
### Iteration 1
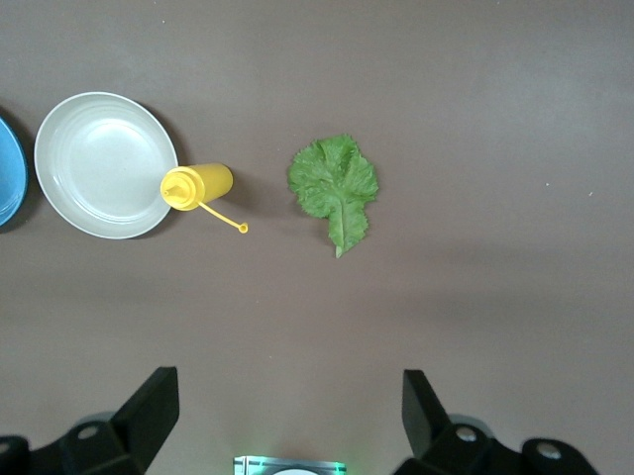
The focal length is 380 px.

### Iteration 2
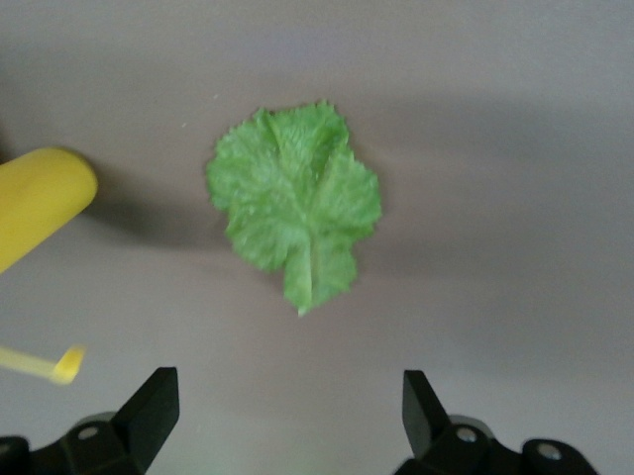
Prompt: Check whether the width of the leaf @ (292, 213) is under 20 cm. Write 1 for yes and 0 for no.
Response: 1

